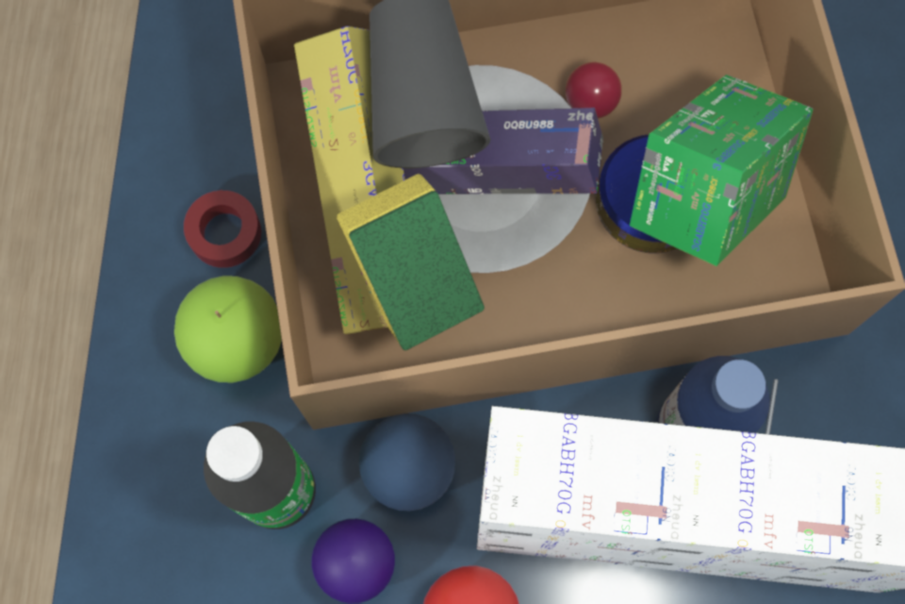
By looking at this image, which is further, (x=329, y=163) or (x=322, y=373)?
(x=322, y=373)

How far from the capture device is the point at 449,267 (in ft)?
2.515

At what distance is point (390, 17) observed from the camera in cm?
79.4

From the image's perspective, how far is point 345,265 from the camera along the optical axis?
831 millimetres

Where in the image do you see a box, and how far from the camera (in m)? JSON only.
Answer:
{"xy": [719, 168], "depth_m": 0.754}

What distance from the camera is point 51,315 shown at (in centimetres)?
166.4

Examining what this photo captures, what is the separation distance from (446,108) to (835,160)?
11.11 inches

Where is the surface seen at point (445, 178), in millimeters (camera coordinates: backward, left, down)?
(-858, 5, -87)

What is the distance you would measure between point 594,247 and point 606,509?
29.3cm

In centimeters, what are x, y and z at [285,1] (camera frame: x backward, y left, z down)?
(-87.1, 12.1, -21.6)

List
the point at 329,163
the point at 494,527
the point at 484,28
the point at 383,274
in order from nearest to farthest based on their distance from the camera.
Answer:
the point at 494,527, the point at 383,274, the point at 329,163, the point at 484,28

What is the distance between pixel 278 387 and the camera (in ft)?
2.904

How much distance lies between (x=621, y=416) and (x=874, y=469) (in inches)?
9.36

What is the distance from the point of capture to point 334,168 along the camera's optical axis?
82.9 cm

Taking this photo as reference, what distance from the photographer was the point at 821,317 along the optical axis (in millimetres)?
818

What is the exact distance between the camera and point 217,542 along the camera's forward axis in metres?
0.855

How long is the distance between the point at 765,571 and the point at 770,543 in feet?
0.428

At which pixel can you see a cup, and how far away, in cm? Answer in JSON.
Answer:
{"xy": [421, 87], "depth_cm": 77.4}
